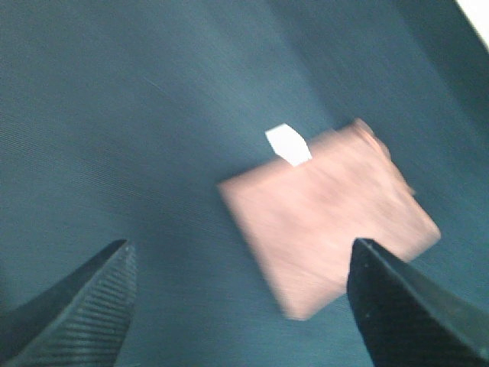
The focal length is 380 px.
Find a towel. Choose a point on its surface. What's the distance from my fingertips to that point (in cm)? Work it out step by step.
Where the fingertips would meet: at (242, 265), depth ≈ 12.1 cm
Towel: at (328, 217), depth ≈ 42.8 cm
Ahead = object depth - fingertip depth = 42.8 - 12.1 = 30.7 cm
Right of the fingertips ≈ 9.7 cm
Down from the fingertips ≈ 2.6 cm
Straight-line distance = √(ahead² + right² + down²) = √(30.7² + 9.7² + 2.6²) = 32.3 cm
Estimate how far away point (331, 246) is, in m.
0.419
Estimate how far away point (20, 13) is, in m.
0.432
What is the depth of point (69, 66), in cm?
42.3
